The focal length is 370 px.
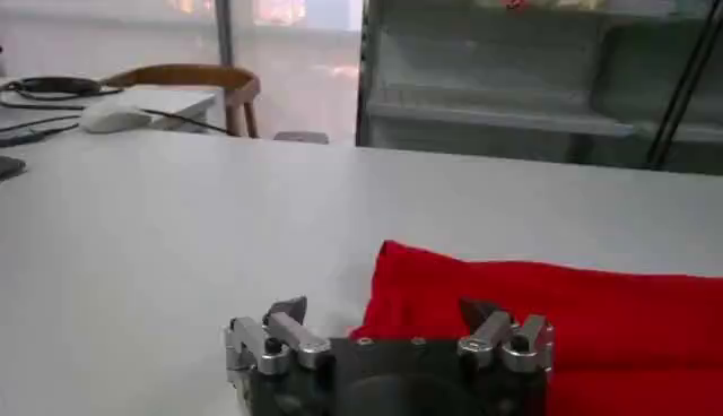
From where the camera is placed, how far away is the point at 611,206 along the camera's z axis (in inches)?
18.36

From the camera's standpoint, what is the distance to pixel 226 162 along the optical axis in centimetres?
51.4

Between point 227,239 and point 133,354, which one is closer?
point 133,354

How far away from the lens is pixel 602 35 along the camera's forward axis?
143.2 centimetres

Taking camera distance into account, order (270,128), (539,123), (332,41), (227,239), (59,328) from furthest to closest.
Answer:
1. (270,128)
2. (332,41)
3. (539,123)
4. (227,239)
5. (59,328)

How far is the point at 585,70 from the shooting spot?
1.500 metres

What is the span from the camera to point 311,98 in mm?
1856

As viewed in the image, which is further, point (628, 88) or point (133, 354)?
point (628, 88)

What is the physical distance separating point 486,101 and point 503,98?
0.368 feet

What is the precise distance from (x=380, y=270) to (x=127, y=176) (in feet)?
1.151

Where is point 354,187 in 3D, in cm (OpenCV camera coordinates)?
(-1.1, -3.2, 46.7)

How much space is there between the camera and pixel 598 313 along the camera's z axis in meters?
0.273

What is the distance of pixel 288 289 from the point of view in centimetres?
28.2

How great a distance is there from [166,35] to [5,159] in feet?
5.449

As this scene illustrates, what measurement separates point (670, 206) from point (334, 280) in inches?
18.25

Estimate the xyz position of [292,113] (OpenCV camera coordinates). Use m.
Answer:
(-0.361, -0.504, 1.899)

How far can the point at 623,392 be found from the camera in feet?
0.703

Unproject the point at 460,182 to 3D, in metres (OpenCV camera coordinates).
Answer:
(0.133, -0.041, 0.507)

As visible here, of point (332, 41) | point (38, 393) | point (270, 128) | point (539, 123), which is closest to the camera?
point (38, 393)

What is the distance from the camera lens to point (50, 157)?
48.7 centimetres

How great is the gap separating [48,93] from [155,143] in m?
0.488

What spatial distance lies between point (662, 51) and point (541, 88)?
401 millimetres

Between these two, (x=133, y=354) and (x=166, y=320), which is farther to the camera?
(x=166, y=320)
